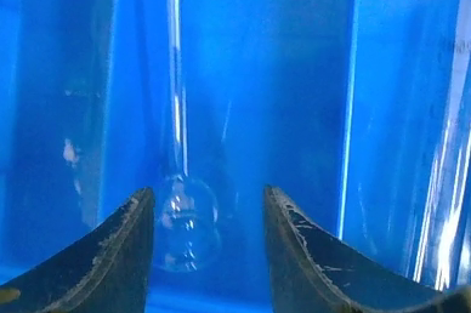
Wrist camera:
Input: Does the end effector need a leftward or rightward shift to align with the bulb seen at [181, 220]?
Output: Left
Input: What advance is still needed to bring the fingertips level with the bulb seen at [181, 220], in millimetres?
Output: 15 mm
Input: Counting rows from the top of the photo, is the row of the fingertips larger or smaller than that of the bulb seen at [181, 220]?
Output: Smaller
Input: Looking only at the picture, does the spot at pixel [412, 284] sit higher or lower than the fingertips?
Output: Lower
